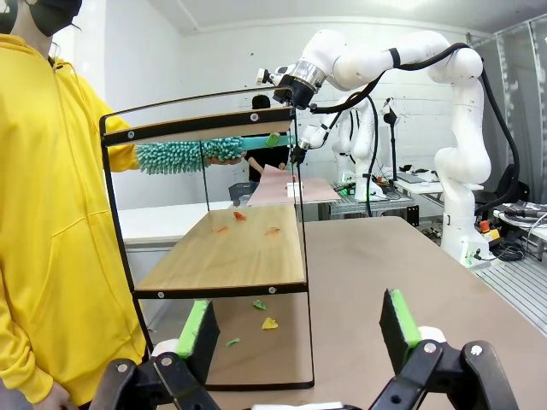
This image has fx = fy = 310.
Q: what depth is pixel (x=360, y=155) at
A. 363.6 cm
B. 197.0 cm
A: B
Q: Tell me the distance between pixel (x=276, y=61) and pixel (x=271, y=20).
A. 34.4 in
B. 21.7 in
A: B
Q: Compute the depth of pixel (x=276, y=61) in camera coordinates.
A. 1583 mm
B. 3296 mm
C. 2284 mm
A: B
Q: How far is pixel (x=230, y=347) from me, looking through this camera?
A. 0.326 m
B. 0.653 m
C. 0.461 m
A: C
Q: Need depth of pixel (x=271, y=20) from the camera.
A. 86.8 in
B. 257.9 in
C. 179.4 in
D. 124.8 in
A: D
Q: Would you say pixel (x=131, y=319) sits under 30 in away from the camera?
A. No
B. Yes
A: B
